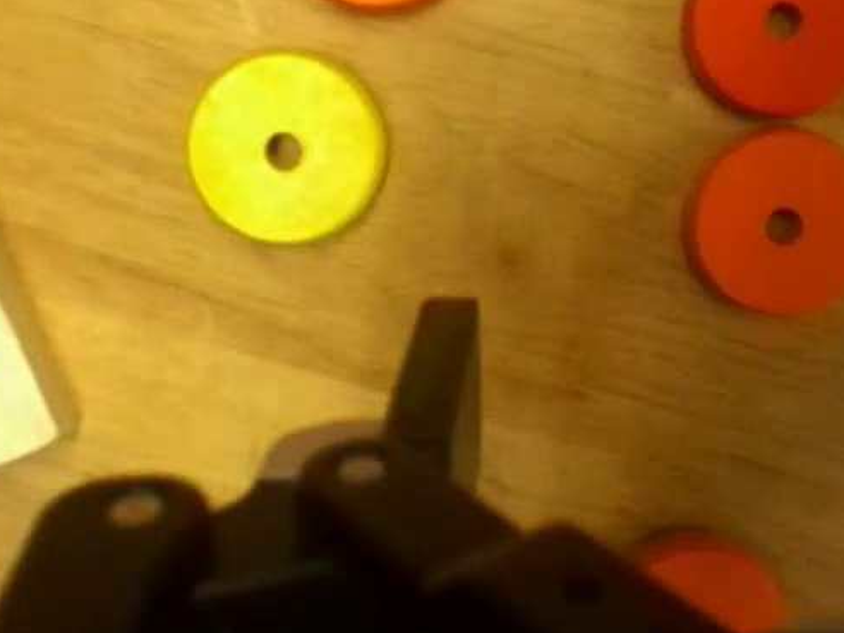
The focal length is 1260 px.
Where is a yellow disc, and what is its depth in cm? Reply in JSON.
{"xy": [285, 124], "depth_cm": 23.4}
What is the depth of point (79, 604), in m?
0.10
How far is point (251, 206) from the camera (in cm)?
23.5
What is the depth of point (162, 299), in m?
0.24
